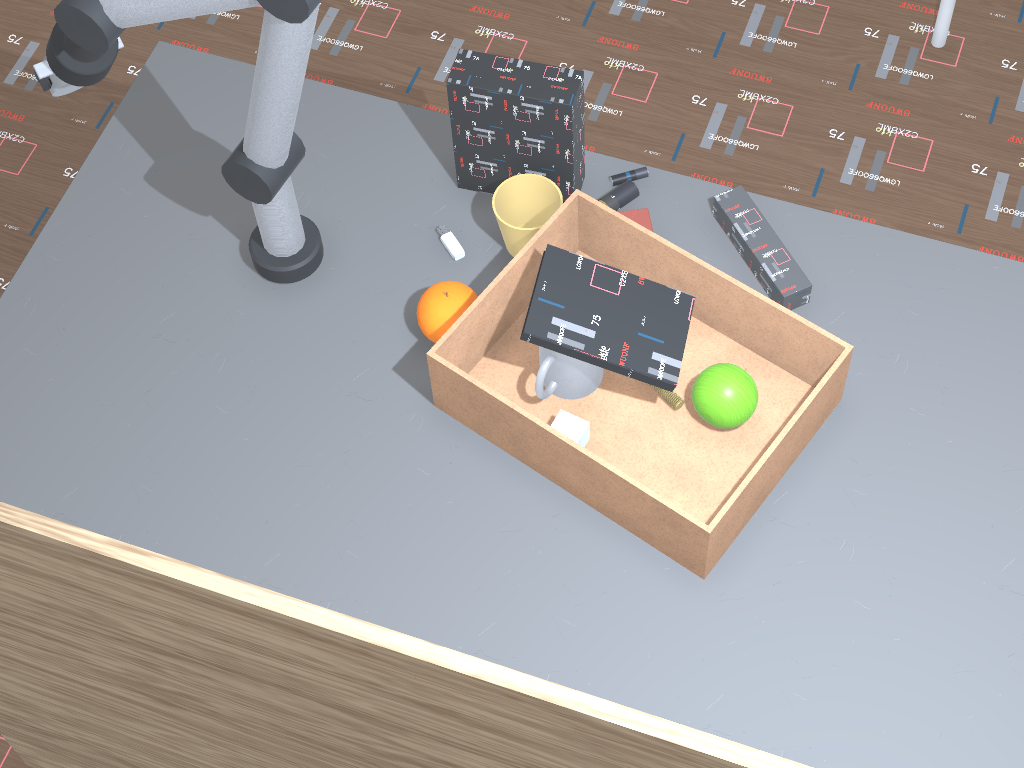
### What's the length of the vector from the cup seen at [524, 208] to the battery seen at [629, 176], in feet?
0.5 feet

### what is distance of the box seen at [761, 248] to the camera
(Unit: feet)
7.2 feet

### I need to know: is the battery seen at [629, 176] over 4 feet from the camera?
yes

